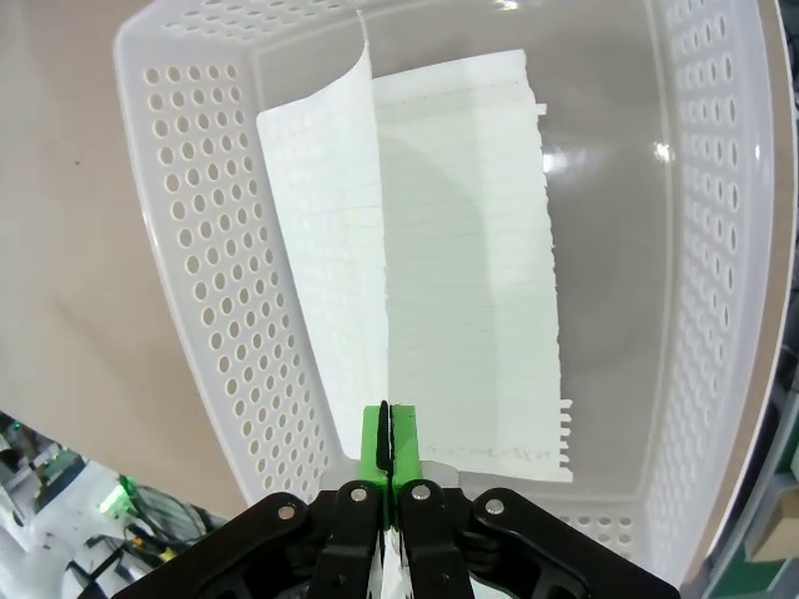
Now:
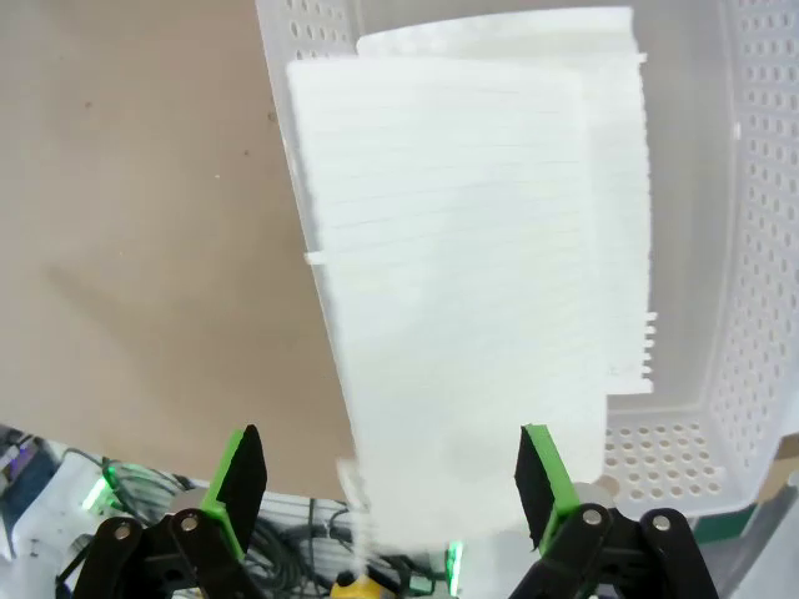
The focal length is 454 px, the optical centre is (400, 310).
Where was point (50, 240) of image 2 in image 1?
[53, 276]
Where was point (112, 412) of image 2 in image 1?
[108, 430]
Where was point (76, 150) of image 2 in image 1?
[66, 203]
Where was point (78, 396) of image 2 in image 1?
[82, 412]
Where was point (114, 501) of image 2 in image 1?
[129, 507]
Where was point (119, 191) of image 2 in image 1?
[97, 243]
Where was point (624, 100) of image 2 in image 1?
[521, 162]
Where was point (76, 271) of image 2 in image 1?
[73, 306]
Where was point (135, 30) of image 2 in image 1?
[99, 101]
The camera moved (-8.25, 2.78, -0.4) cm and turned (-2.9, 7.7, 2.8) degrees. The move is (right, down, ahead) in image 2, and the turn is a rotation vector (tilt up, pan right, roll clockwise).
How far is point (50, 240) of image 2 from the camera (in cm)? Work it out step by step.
Same point in image 1: (53, 276)
Lens distortion: too large to triangulate
Depth ≈ 29.8 cm
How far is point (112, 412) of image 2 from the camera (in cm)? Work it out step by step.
Same point in image 1: (108, 430)
Lens distortion: too large to triangulate
Depth ≈ 38.0 cm
